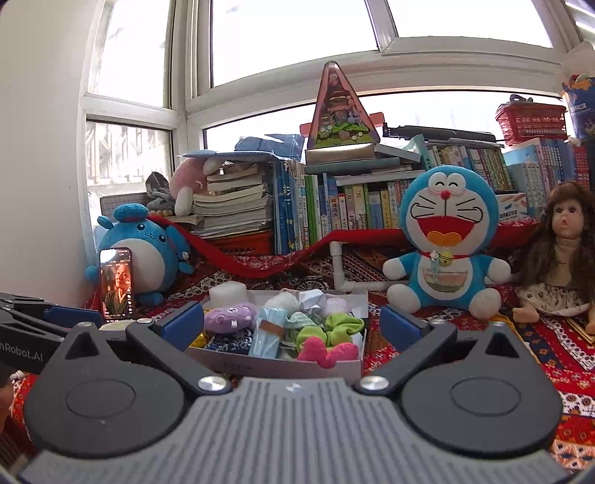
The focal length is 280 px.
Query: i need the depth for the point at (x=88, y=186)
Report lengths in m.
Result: 0.563 m
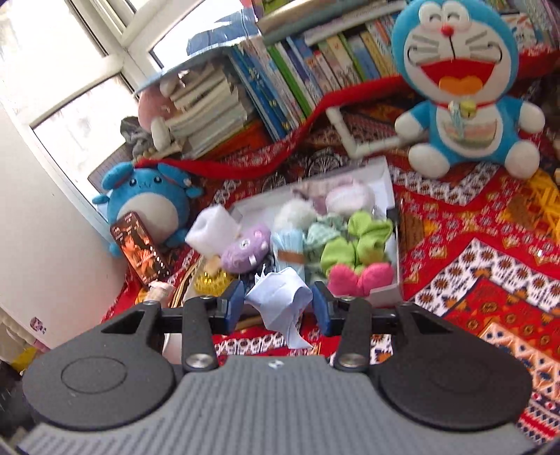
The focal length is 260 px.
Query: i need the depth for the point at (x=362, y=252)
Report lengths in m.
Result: 0.244 m
